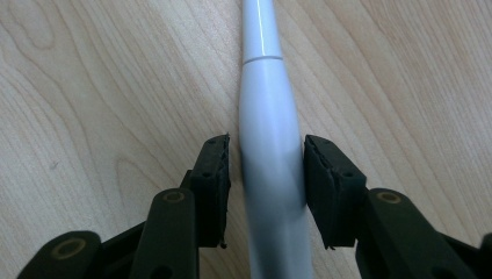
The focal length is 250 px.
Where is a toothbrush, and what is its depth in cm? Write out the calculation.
Pixel: (268, 124)
Endpoints: (240, 142), (299, 136)
Size in the image = √((299 − 240)² + (142 − 136)²) = 59 px
Actual size ≈ 2.1 cm
Depth = focal length × actual size / size in the image = 250 × 2.1 / 59 = 8.9 cm
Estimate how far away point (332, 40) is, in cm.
11.5
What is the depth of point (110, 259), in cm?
6.1
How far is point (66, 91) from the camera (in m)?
0.107
